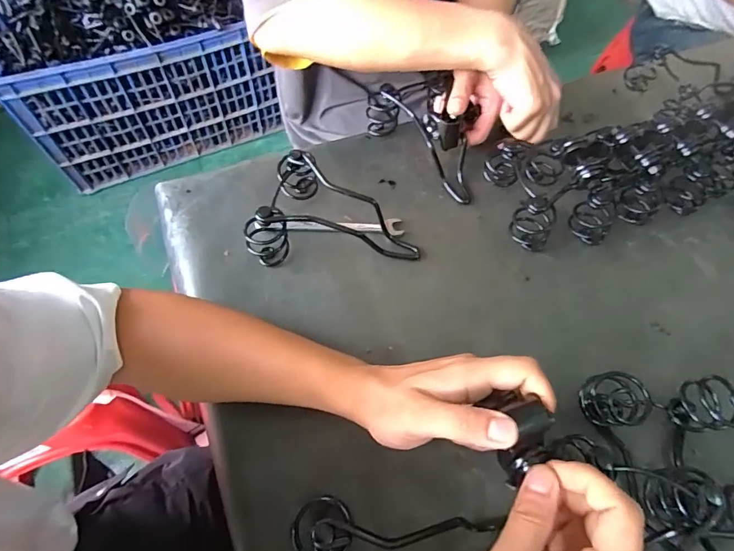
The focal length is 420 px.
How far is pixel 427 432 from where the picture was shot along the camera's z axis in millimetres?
266

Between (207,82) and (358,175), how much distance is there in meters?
0.99

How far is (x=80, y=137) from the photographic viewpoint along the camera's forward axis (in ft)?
4.07

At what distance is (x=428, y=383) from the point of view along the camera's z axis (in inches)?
11.24

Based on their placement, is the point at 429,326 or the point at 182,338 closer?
the point at 182,338

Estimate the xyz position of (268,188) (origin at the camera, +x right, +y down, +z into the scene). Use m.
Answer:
(-0.116, -0.102, 0.499)

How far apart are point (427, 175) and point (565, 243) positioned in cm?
18.6

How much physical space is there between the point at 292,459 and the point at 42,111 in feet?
4.12

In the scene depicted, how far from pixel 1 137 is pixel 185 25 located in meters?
0.84

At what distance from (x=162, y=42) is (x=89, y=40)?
18.4 cm

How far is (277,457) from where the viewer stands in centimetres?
37.9

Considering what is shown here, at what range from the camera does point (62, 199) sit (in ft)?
4.53

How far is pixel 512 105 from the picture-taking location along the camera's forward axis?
19.04 inches

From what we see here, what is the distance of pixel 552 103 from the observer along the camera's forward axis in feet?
1.57

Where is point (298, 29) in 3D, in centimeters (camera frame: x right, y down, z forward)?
(-7.0, -25.3, 43.5)

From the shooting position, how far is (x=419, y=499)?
1.181 ft

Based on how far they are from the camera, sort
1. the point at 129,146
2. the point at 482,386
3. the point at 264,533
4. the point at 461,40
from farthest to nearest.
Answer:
1. the point at 129,146
2. the point at 461,40
3. the point at 264,533
4. the point at 482,386

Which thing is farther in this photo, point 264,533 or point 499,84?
point 499,84

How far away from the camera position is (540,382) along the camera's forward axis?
0.28 meters

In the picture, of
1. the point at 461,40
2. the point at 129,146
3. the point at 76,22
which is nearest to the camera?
the point at 461,40

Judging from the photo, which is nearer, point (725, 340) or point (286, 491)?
point (286, 491)

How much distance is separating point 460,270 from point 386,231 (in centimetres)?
9.3

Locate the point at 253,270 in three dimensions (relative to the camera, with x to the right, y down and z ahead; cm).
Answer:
(-12.2, -0.5, 45.7)
